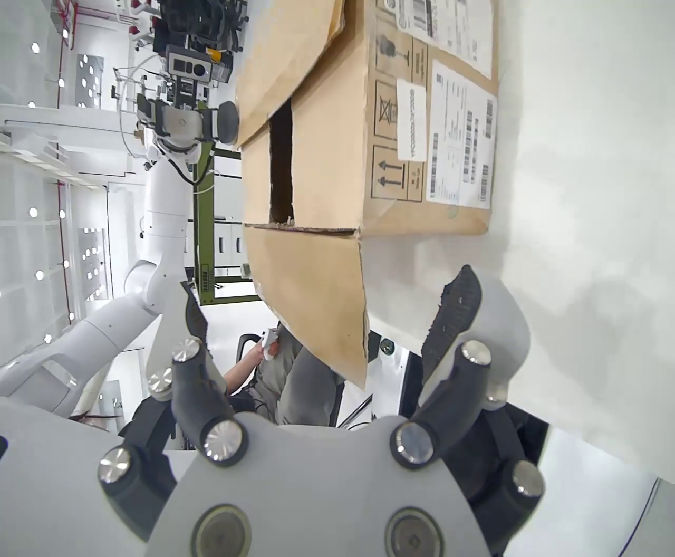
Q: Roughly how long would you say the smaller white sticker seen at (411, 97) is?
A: 2 inches.
